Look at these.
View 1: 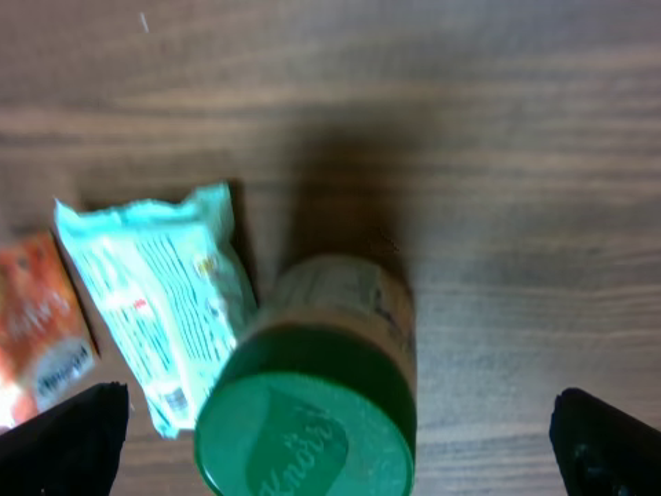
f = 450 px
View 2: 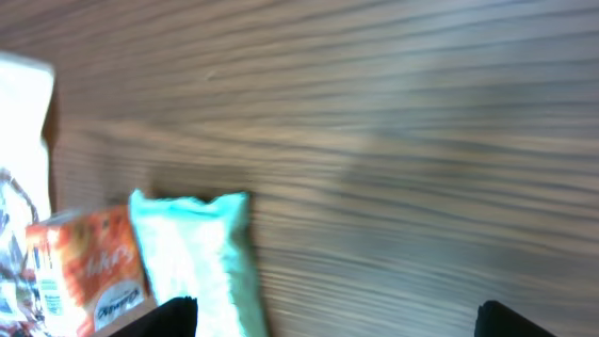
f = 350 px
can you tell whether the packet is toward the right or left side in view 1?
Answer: left
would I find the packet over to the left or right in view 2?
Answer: left
